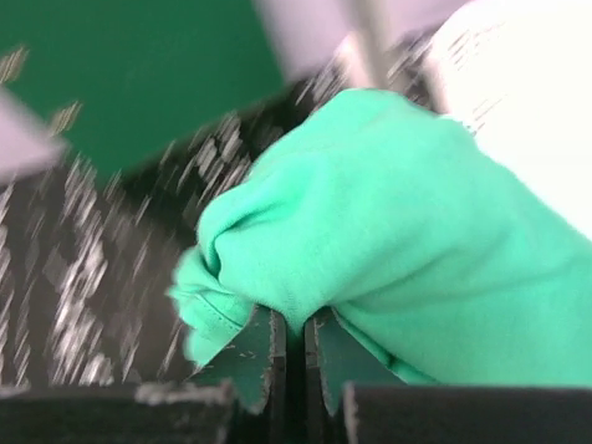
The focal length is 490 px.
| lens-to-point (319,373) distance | 8.1 cm. |
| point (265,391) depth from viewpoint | 7.2 cm. |
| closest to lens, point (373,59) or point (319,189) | Point (319,189). |
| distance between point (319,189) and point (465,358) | 6.6 cm. |
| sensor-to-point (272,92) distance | 62.2 cm. |
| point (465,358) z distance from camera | 14.0 cm. |
